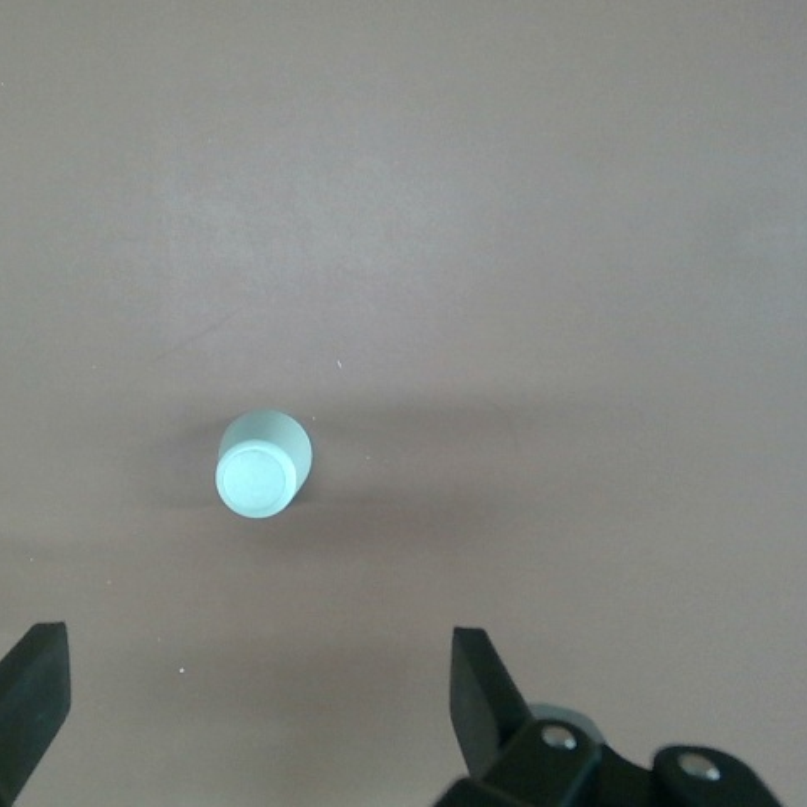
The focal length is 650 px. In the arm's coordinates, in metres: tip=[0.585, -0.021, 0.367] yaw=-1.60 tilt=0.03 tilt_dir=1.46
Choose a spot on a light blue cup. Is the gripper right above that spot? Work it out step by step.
Light blue cup: pixel (266, 453)
Spot straight below the gripper: (304, 429)
Error right in the image ~ -0.025 m
Error up in the image ~ -0.005 m
Image right, in the arm's axes = (cos(yaw), sin(yaw)) = (cos(-1.60), sin(-1.60)) = (-0.029, -1.000)
Image up, in the arm's axes = (-sin(yaw), cos(yaw)) = (1.000, -0.029)
Move = error right * image right + error up * image up = -0.025 * (-0.029, -1.000) + (-0.005) * (1.000, -0.029) = (-0.004, 0.025) m
New position = tip + move = (0.585, -0.021) + (-0.004, 0.025) = (0.581, 0.004) m
Distance to move = sqrt((-0.004)**2 + 0.025**2) = 0.025 m
Lined up (within 0.02 m)? 0.025 >= 0.02, so no
